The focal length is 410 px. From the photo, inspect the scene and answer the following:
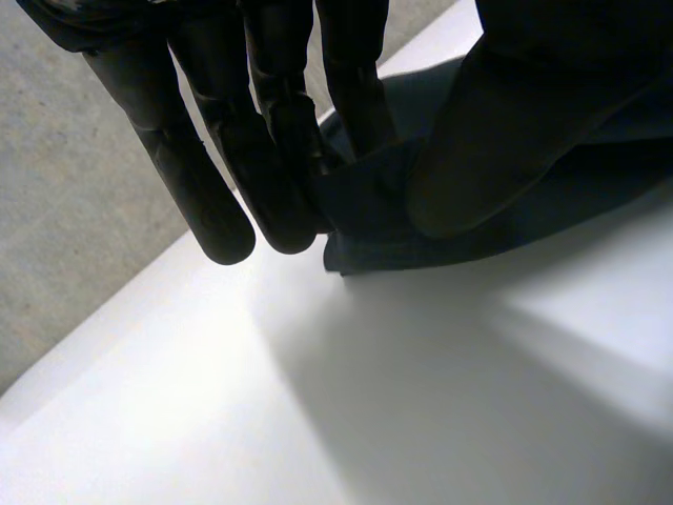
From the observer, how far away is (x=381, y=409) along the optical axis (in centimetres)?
15.3

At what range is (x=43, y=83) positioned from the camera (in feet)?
1.418

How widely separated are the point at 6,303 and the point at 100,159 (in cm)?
20.0

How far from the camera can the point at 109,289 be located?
1.686 feet

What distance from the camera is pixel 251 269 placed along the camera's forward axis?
31.3cm

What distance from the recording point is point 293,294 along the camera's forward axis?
250mm

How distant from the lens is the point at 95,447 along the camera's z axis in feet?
0.841

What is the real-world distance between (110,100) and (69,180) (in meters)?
0.102

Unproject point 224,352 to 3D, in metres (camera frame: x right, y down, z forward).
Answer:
(-0.068, 0.059, 0.249)

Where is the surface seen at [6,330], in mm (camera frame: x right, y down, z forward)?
(-389, 88, 482)

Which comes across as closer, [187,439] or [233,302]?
[187,439]

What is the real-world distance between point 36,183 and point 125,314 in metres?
0.185

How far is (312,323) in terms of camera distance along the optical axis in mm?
217

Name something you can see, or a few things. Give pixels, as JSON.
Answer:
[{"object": "shorts", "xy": [368, 226]}]

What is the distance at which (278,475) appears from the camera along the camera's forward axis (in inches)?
6.27

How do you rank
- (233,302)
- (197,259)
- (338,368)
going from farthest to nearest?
1. (197,259)
2. (233,302)
3. (338,368)

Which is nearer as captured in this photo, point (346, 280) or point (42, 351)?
point (346, 280)

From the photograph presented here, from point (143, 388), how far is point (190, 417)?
0.249 feet
